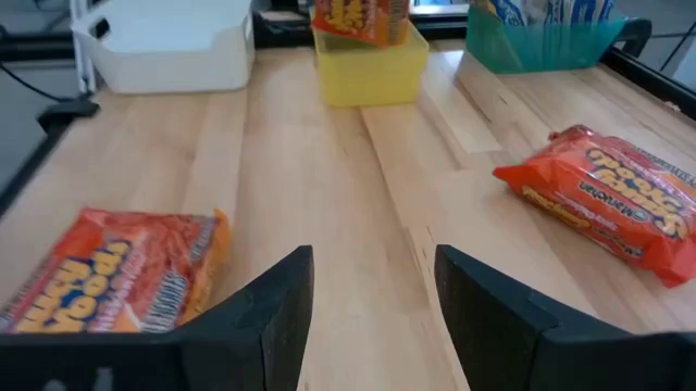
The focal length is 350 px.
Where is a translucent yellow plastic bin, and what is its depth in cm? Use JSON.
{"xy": [368, 74], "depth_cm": 39.9}
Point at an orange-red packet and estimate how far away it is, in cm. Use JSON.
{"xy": [607, 186], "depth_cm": 26.8}
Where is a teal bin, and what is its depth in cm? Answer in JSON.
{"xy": [516, 49], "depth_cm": 47.4}
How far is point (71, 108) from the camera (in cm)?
41.3
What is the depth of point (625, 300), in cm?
24.4
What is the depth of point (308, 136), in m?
0.38
